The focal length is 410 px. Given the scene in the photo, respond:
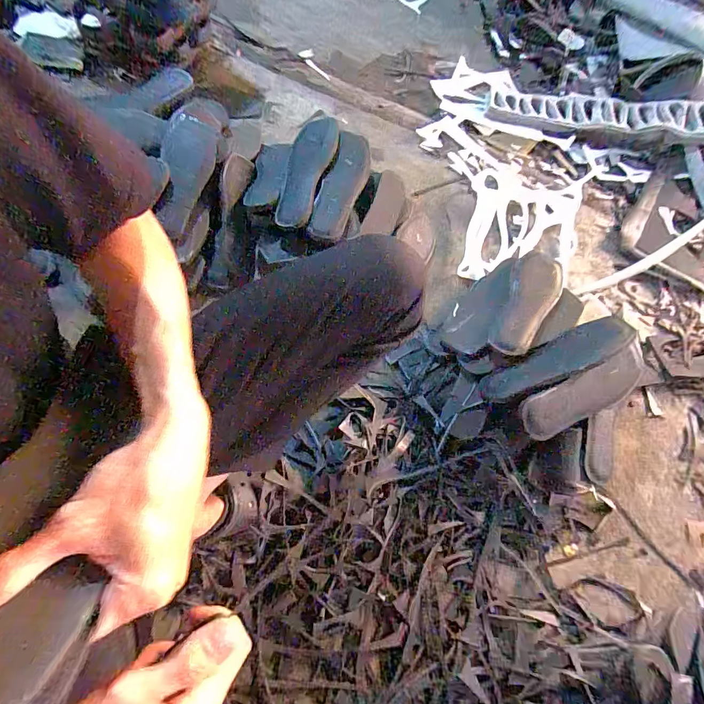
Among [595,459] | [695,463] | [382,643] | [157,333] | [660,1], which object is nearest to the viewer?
[157,333]

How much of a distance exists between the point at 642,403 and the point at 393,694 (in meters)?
0.639

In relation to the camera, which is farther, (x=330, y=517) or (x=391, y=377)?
(x=391, y=377)

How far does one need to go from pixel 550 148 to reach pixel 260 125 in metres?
0.714

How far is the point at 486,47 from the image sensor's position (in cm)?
117.1

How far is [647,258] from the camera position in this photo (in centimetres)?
86.8

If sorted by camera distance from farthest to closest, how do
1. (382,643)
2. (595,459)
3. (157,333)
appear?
(595,459) > (382,643) > (157,333)

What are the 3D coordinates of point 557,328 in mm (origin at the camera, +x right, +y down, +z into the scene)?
(345, -39, 680)

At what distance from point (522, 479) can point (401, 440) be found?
0.654ft

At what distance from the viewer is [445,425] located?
65.5 centimetres

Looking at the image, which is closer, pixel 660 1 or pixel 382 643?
pixel 382 643

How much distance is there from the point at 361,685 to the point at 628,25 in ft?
5.179

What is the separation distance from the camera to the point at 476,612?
58.4 centimetres

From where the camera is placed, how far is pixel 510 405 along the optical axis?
62.1 cm

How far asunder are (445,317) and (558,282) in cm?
19.9

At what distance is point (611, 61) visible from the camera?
1.091 meters

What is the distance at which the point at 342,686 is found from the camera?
0.537 m

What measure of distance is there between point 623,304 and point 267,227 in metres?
0.733

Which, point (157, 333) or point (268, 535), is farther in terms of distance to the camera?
point (268, 535)

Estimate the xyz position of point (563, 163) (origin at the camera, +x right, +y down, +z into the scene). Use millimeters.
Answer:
(520, -465, 1000)

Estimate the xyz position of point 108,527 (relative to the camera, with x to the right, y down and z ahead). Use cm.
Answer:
(-14.0, 10.1, 23.3)

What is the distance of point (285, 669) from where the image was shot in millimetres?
538

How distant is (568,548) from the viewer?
635 millimetres
